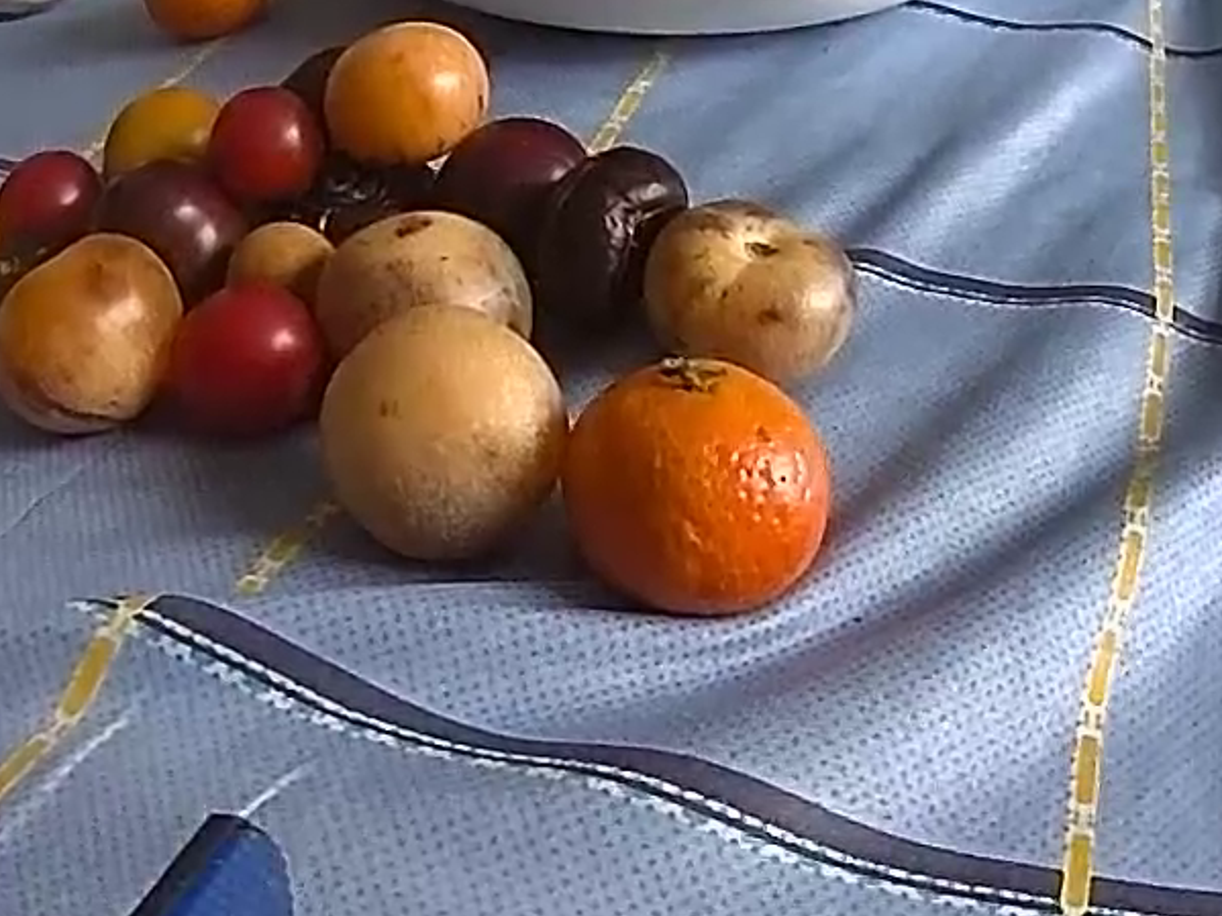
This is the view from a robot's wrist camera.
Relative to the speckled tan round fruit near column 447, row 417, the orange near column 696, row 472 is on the right in the image.
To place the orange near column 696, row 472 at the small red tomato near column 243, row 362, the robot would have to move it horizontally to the left in the image.
